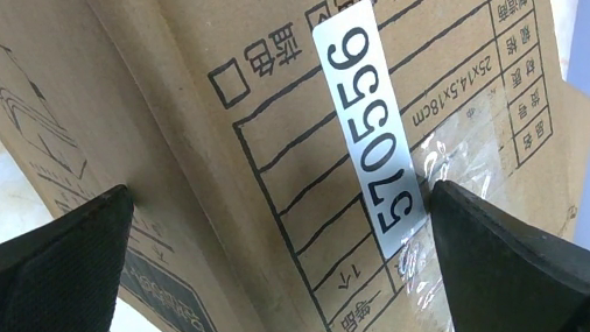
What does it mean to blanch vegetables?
Boil them briefly, then cool them quickly.

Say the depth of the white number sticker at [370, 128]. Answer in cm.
12.6

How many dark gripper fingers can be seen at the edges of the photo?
There are two dark gripper fingers.

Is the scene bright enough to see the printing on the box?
Yes, the scene is well lit and the printing shows up clearly.

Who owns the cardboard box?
Can't tell from the photo.

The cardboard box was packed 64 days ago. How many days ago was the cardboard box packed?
64 days ago

